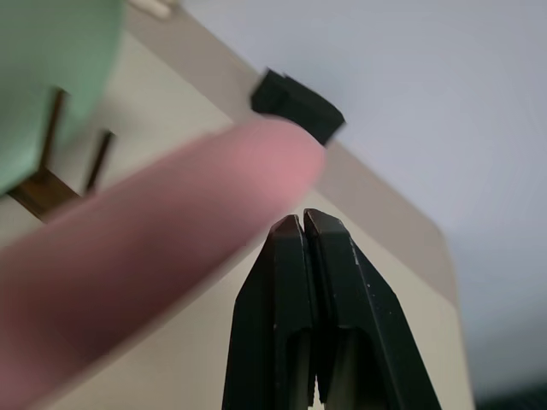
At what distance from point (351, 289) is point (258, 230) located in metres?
0.027

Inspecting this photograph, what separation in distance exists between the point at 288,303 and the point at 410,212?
0.607 m

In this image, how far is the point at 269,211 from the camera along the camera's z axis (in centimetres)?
8.6

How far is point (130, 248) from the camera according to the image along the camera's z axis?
0.241 feet

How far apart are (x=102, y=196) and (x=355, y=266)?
2.47 inches

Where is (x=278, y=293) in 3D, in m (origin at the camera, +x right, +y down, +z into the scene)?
(0.002, 0.017, 0.064)

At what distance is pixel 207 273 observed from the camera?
73mm

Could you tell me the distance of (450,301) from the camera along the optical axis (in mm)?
476

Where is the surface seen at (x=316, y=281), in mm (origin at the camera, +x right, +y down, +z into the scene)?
(10, 16, 71)

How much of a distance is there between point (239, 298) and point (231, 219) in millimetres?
19

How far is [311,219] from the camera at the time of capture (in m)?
0.091

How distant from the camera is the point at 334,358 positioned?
0.200 ft

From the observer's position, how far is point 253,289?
0.070m

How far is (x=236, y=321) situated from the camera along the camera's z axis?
0.208ft

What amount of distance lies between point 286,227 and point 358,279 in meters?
0.028

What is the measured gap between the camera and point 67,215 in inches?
3.08

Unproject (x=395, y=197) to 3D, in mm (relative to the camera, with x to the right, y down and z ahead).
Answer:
(231, -12, 616)

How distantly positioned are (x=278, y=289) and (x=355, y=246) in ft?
0.074
